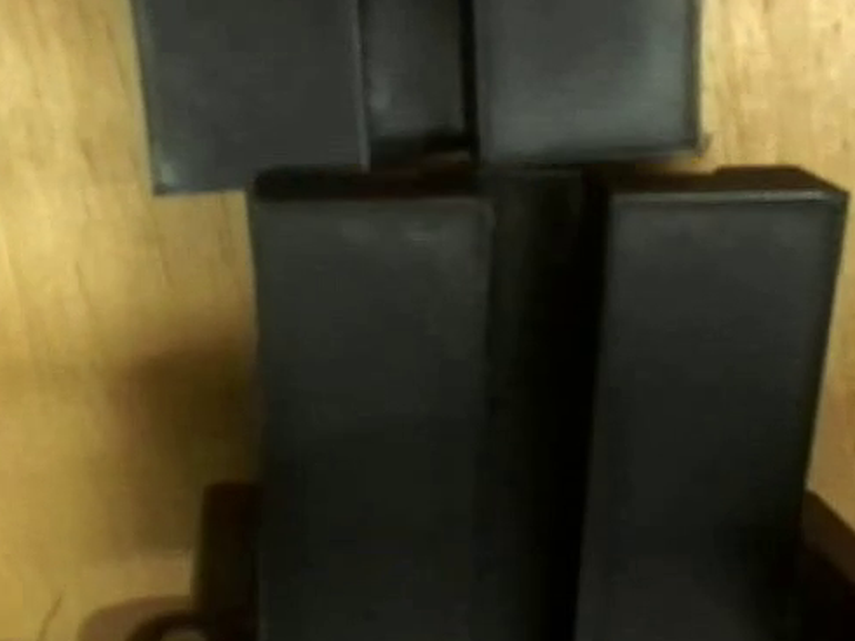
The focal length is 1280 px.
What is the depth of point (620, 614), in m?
0.147
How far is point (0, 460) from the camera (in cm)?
17.7
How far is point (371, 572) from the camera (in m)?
0.141
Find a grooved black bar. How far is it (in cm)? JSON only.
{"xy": [718, 239], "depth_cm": 13.1}
